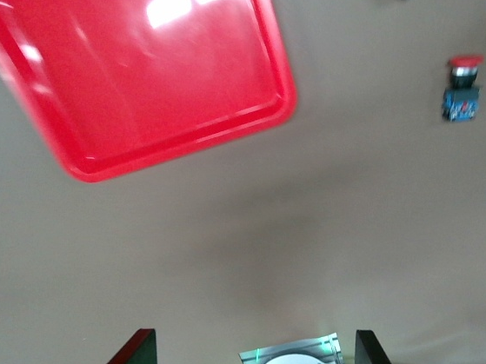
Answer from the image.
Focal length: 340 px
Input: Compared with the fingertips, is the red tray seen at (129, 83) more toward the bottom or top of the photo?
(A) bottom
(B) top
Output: B
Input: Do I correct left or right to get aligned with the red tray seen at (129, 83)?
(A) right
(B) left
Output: B
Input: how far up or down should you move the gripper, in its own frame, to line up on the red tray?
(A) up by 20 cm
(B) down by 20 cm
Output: A
